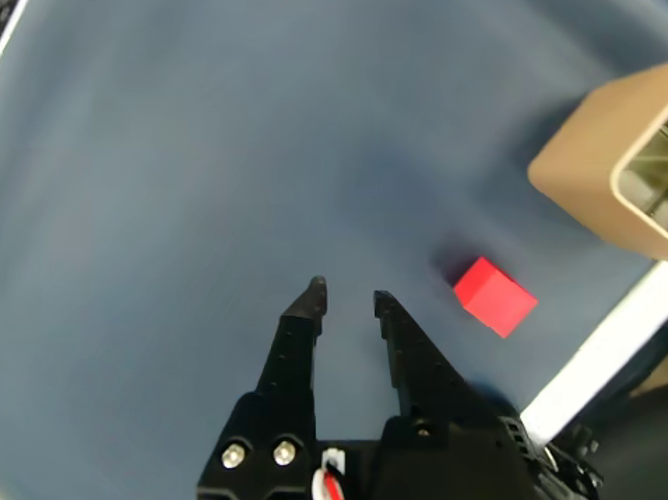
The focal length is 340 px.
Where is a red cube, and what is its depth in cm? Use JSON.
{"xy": [494, 296], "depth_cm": 20.9}
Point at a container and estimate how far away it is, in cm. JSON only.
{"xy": [587, 172], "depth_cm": 15.6}
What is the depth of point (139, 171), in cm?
24.9
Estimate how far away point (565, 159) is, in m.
0.184
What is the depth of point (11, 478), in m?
0.293
